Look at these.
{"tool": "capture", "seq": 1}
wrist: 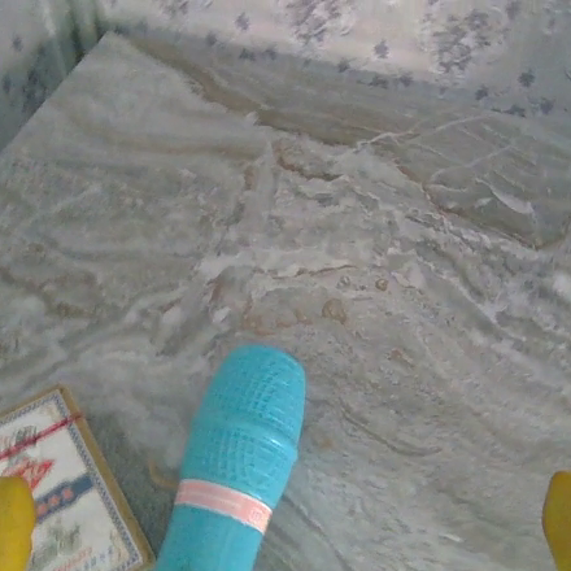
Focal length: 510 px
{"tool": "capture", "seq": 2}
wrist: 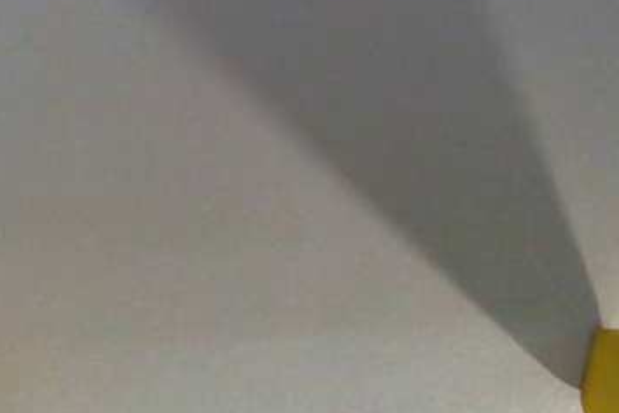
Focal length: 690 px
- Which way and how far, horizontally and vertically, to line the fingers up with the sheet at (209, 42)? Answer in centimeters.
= left 0.6, up 4.6
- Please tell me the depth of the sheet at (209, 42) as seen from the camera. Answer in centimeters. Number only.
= 7.5
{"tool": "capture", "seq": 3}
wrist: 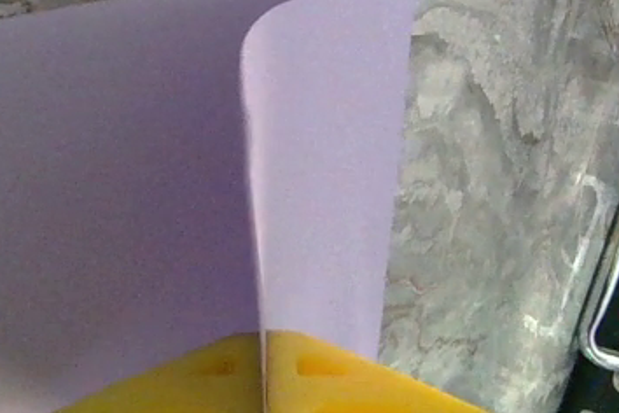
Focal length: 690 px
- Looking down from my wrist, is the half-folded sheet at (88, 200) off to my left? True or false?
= true
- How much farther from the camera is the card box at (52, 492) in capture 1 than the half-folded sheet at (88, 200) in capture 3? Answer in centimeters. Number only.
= 11.0
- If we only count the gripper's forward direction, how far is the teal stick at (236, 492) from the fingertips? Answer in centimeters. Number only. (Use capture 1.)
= 6.8
